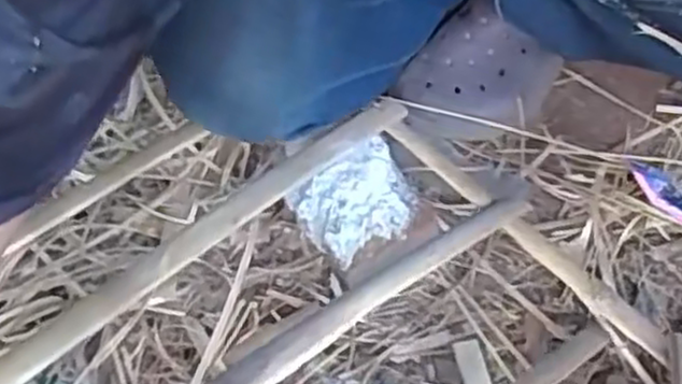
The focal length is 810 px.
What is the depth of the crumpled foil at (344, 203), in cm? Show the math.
Edge pixels: (306, 237), (404, 175)
Actual size ≈ 8.4 cm
Size in the image = √((404 - 306)² + (237 - 175)²) = 116 px
Distance from the camera = focal length · actual size / size in the image = 810 · 8.4 / 116 = 58.7 cm
